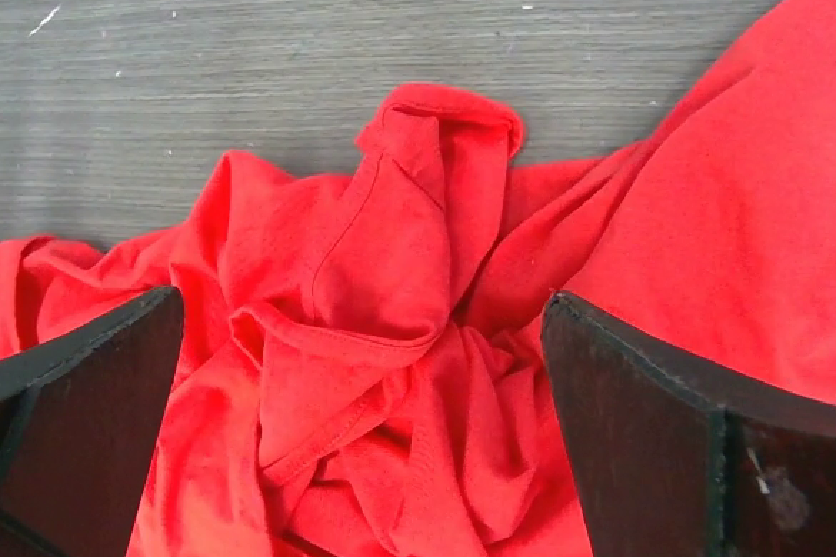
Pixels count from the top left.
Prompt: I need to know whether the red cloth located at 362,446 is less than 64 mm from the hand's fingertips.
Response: no

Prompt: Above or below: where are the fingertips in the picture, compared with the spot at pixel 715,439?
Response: above

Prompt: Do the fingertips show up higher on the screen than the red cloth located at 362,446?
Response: yes

